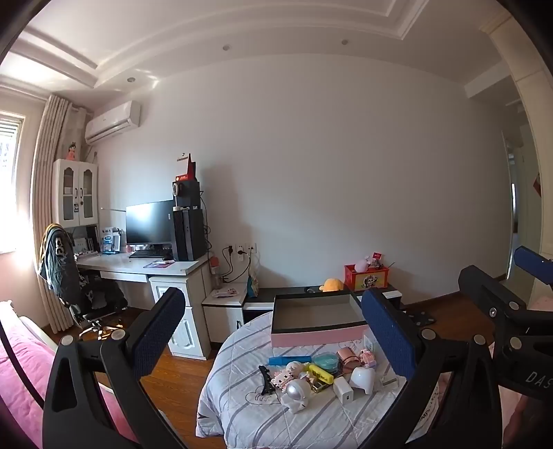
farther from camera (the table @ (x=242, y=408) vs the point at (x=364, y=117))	the point at (x=364, y=117)
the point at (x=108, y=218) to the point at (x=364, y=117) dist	2.80 metres
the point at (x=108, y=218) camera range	1.84 metres
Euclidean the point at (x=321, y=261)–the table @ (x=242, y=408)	1.50 metres
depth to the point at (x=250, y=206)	1.72 metres
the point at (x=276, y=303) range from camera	0.72 metres
